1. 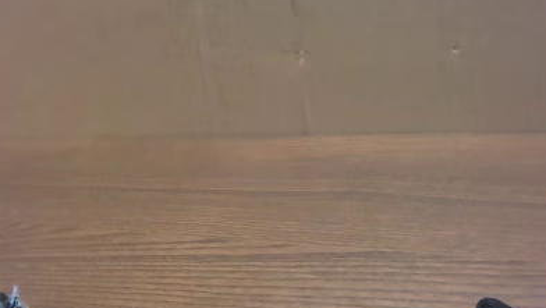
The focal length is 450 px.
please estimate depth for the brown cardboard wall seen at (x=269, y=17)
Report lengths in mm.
603 mm

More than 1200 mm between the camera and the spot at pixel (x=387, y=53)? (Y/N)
N

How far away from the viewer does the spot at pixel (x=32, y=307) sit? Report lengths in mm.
390 mm

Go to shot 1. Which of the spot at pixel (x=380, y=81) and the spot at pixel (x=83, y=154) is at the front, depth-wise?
the spot at pixel (x=380, y=81)

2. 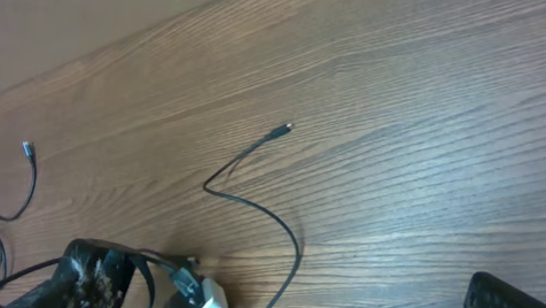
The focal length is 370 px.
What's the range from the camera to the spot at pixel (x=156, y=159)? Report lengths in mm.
571 mm

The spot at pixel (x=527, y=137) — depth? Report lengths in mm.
361 mm

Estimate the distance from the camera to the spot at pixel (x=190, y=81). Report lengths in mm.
567 mm

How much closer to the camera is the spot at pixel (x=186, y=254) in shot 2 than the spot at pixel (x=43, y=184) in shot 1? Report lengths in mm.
102 mm

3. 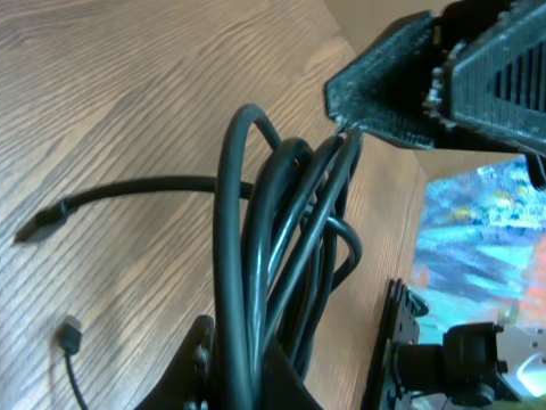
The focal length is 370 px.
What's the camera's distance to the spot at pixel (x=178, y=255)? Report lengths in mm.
357 mm

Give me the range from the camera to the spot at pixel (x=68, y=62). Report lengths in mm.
325 mm

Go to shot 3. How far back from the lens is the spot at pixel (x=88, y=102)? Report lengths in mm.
328 mm

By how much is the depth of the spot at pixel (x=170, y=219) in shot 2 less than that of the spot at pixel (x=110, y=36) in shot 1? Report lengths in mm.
141 mm

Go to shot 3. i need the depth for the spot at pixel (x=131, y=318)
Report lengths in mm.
305 mm

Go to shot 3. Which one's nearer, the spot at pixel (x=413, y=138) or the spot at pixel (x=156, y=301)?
the spot at pixel (x=413, y=138)

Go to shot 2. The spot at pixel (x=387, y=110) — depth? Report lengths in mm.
428 mm

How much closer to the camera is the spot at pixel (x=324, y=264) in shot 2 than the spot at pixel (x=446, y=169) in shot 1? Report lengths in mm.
85 mm

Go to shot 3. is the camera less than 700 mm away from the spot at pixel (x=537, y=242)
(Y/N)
N

